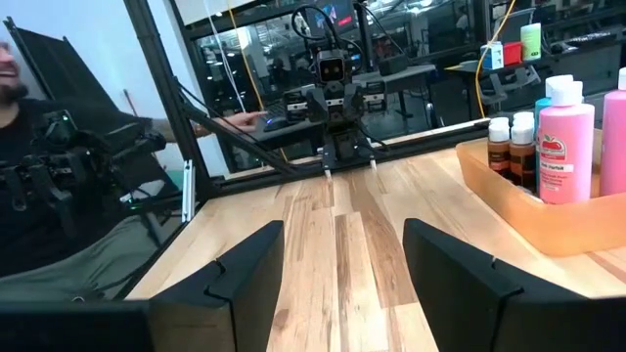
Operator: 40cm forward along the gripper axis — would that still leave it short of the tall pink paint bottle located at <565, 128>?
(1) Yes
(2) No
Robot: (2)
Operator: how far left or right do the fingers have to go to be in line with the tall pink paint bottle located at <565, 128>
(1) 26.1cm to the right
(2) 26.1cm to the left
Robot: (1)
